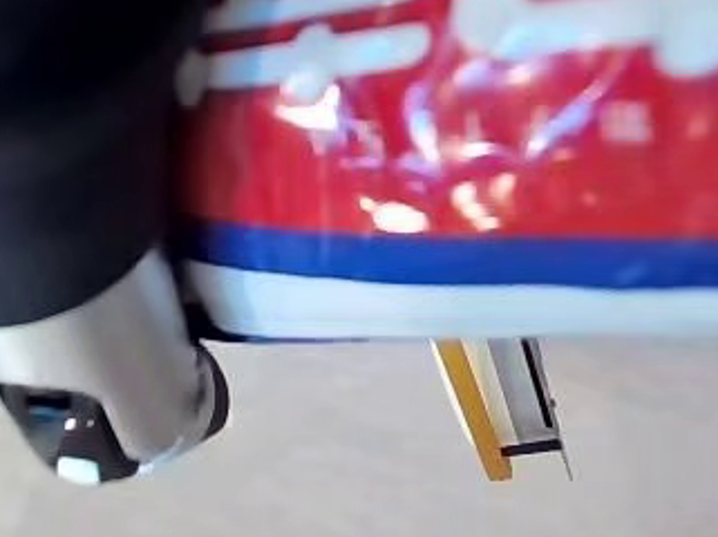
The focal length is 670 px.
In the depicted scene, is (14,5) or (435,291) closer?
(14,5)

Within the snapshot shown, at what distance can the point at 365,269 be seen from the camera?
74 millimetres

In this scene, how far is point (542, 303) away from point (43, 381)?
0.06 m

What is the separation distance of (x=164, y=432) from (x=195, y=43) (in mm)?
57

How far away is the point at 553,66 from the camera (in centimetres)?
7.1

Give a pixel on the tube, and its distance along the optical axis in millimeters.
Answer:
[600,88], 71 millimeters

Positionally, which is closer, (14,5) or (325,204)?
(14,5)

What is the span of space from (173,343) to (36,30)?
4.6 cm

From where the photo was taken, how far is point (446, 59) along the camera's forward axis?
6.7cm

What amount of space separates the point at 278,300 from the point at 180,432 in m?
0.03

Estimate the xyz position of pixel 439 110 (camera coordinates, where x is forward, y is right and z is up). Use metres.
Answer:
(0.067, 0.008, 0.015)

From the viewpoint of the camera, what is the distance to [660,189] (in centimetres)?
6.7

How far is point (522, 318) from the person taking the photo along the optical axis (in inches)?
2.98

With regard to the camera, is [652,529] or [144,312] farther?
[652,529]

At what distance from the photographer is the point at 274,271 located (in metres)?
0.08

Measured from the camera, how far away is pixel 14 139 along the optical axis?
2.28 inches

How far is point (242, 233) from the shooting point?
0.247 feet

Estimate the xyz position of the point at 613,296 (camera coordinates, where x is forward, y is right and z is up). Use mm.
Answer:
(71, 23, -2)
